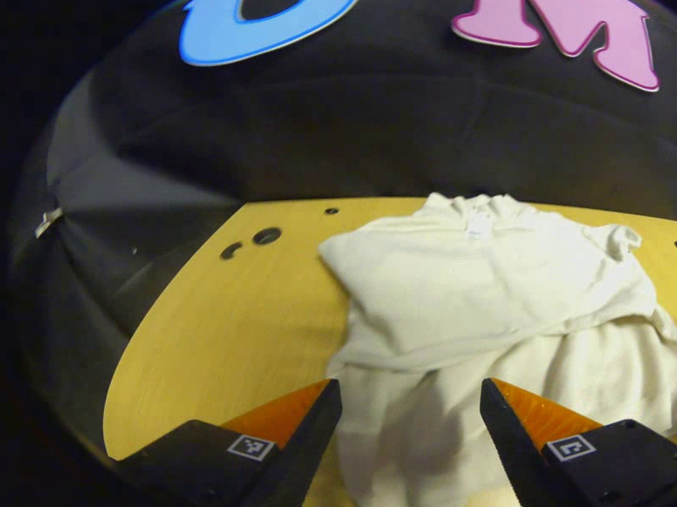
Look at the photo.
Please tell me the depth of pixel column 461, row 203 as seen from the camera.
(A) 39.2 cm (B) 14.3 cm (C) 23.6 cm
A

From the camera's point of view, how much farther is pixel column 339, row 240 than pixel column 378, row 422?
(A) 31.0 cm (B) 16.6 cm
B

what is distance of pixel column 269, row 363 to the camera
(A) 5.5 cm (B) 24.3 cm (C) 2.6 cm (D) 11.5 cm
B

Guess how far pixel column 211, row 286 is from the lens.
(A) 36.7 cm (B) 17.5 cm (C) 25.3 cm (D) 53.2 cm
A

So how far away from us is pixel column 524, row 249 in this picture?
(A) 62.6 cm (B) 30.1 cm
B

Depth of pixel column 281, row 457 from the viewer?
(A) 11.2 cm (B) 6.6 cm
B

